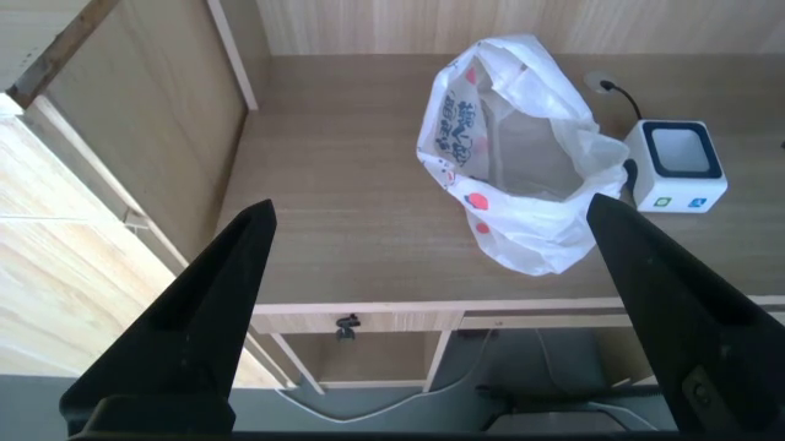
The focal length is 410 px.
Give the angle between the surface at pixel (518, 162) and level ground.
Roughly 2°.
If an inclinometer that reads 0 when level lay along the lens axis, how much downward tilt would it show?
Roughly 56°.
